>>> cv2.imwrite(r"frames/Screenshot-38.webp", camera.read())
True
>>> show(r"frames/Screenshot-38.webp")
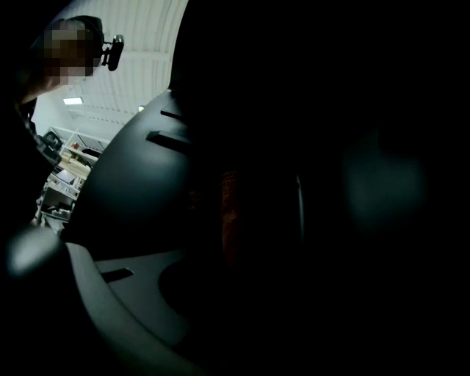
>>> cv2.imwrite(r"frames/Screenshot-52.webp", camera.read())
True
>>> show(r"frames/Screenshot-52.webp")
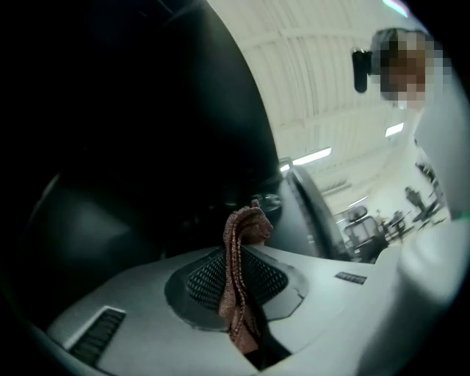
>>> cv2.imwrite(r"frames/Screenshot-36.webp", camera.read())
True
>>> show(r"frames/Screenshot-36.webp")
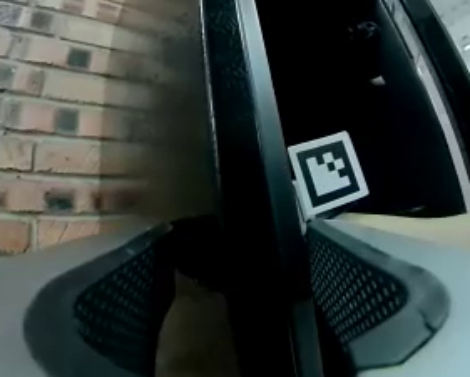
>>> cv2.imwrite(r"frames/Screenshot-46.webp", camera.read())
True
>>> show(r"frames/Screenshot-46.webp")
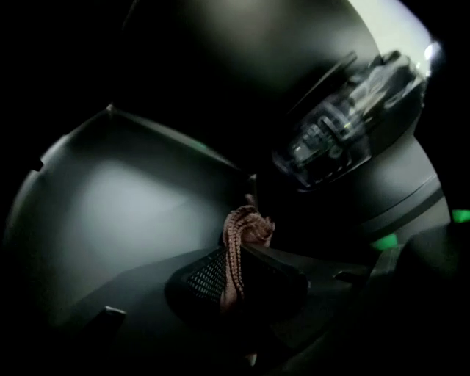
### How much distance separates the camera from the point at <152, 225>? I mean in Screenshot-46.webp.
approx. 0.083 m

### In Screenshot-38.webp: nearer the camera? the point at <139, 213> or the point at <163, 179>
the point at <139, 213>

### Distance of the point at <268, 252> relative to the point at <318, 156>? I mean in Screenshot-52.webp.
approx. 2.351 m

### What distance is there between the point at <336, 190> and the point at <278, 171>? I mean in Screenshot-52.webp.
approx. 4.178 m

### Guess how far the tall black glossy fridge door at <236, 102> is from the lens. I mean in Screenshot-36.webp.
approx. 0.090 m

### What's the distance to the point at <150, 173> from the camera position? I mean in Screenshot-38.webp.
approx. 0.109 m

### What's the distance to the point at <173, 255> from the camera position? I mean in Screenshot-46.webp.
approx. 0.094 m

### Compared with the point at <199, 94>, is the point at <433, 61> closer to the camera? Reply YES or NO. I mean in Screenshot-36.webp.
NO

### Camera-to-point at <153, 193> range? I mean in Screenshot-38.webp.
approx. 0.103 m

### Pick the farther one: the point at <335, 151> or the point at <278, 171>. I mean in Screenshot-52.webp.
the point at <335, 151>

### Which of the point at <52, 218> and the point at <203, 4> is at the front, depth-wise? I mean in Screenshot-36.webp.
the point at <203, 4>

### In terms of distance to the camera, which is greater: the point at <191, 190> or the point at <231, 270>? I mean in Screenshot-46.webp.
the point at <191, 190>

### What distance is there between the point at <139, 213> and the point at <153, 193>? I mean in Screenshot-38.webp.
approx. 0.026 m

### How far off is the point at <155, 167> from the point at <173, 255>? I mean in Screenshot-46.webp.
approx. 0.097 m

